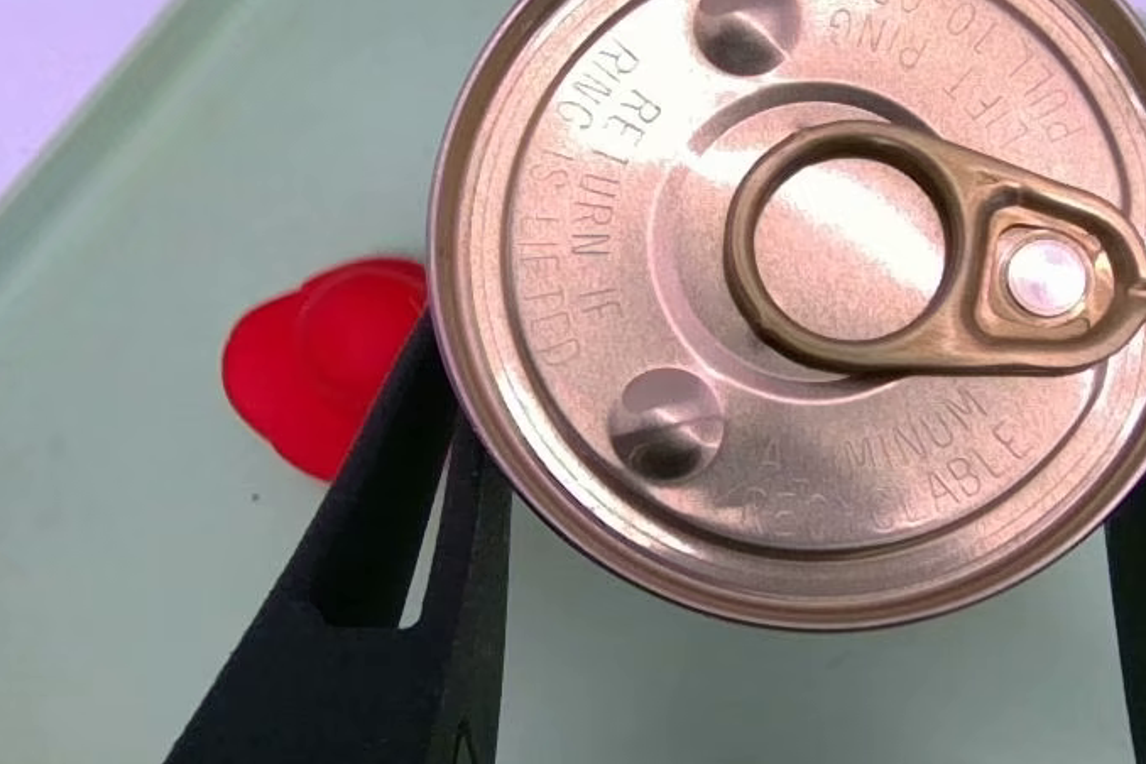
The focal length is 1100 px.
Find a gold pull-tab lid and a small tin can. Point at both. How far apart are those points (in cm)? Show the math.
Gold pull-tab lid: at (1052, 286), depth: about 9.3 cm
Small tin can: at (827, 190), depth: about 9.6 cm
Offset across the image: about 2.1 cm
Depth offset = 9.6 - 9.3 = 0.3 cm
Total distance = sqrt(offset across the image^2 + depth offset^2) = sqrt(2.1^2 + 0.3^2) = 2.1 cm
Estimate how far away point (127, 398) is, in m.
0.238
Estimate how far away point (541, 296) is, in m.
0.096
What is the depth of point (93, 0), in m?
0.278
